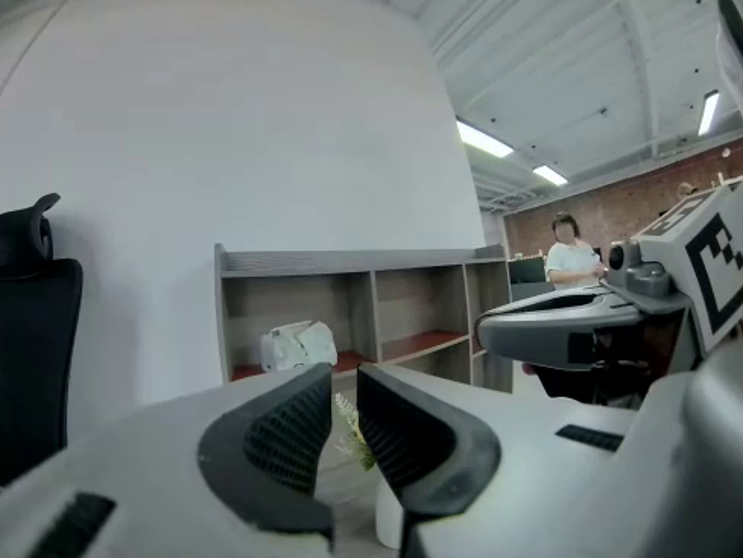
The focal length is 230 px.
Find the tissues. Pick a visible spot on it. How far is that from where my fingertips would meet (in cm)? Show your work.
Where the fingertips would meet: pixel (360, 359), depth: about 11.0 cm
Tissues: pixel (298, 344), depth: about 41.7 cm
Ahead = object depth - fingertip depth = 41.7 - 11.0 = 30.7 cm
Right of the fingertips: about -9.6 cm
Down from the fingertips: about 12.0 cm
Distance = sqrt(ahead^2 + right^2 + down^2) = sqrt(30.7^2 + (-9.6)^2 + 12.0^2) = 34.3 cm
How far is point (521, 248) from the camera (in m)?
4.803
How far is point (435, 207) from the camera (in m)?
0.792
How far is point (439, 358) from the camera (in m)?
0.681
